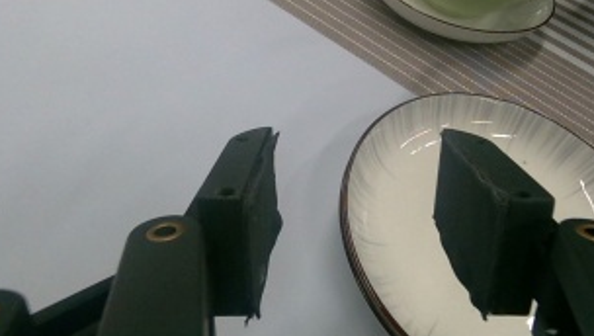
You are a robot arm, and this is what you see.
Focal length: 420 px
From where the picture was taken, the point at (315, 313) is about 20.9 centimeters away.
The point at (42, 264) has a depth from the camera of 20.9 centimeters.
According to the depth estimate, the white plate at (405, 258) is 21.8 centimeters from the camera.
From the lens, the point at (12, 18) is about 30.4 centimeters away.
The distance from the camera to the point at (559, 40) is 38.0 centimeters.
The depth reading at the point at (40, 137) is 25.1 centimeters.
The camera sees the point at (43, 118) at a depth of 25.9 centimeters.
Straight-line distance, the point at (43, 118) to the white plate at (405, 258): 22.3 centimeters.
